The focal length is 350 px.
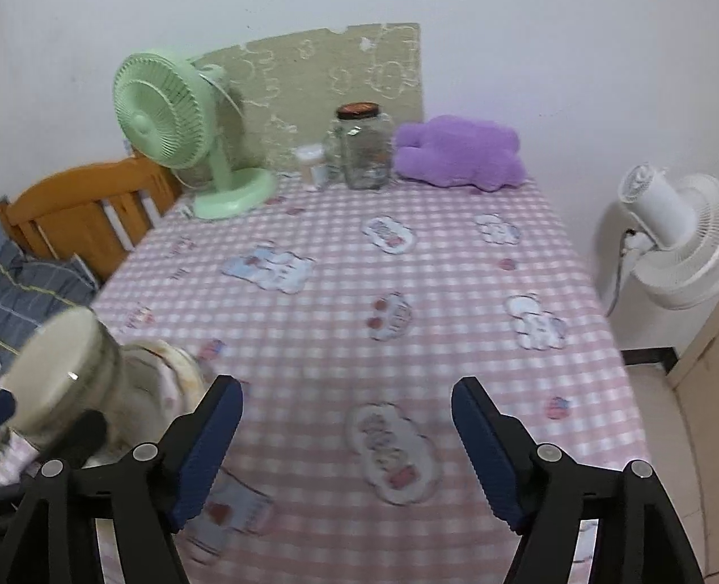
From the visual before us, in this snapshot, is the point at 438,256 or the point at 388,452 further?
the point at 438,256

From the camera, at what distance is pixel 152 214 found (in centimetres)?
77.2

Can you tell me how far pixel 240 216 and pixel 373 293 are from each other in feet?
0.989

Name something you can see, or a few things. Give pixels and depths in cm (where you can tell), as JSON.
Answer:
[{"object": "bowls", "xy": [60, 368]}, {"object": "plates", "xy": [168, 373], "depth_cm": 26.8}, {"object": "white fan", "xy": [678, 237]}]

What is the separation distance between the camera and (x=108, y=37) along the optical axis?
0.451 metres

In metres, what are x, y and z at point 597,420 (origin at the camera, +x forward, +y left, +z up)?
(0.245, -0.214, -0.114)

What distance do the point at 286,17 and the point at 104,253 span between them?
86.0 centimetres

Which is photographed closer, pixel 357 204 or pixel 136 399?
pixel 136 399

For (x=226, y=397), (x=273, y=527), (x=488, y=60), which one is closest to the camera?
(x=226, y=397)

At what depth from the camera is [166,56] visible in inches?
13.40

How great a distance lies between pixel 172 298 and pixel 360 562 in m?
0.386

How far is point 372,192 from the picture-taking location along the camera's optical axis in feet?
1.870

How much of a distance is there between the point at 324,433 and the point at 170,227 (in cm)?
49.7

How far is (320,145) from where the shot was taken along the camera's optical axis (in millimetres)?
556

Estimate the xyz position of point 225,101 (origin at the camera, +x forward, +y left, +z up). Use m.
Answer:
(0.581, 0.262, 0.377)

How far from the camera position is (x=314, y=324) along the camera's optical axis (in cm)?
36.8

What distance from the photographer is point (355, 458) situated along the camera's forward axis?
256 mm

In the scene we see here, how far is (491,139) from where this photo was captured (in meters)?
0.509
